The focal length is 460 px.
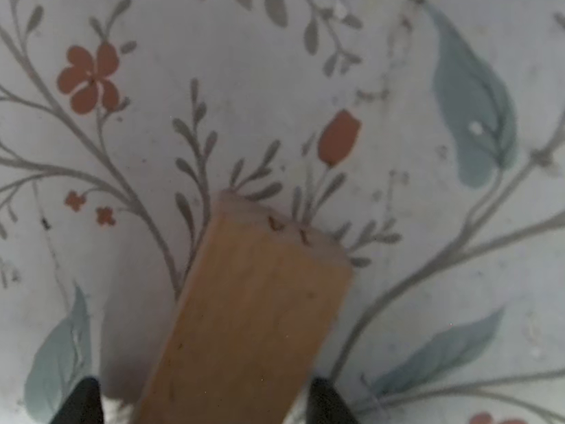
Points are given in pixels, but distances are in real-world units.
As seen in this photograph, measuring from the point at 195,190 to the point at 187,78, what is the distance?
0.067 ft

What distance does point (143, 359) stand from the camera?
100 millimetres

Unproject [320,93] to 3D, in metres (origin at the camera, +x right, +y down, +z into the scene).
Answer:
(0.006, -0.021, 0.085)

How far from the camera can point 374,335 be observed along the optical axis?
0.332 ft

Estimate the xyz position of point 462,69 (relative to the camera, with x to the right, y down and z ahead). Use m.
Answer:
(0.031, -0.024, 0.086)

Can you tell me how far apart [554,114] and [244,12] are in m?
0.058

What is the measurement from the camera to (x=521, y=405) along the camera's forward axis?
0.354 feet

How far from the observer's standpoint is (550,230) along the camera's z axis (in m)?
0.097

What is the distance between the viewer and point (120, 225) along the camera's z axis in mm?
90

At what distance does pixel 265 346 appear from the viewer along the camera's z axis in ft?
0.271

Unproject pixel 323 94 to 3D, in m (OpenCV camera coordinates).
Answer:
(0.007, -0.021, 0.085)

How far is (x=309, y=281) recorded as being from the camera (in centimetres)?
8.0

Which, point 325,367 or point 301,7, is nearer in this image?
point 301,7

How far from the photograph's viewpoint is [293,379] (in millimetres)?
85

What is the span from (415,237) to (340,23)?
0.133 feet

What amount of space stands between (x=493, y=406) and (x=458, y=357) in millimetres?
12

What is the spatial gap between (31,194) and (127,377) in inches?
1.65

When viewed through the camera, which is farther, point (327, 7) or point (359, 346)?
point (359, 346)

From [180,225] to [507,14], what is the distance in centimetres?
6.9

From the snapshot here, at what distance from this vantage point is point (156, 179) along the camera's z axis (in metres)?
0.088
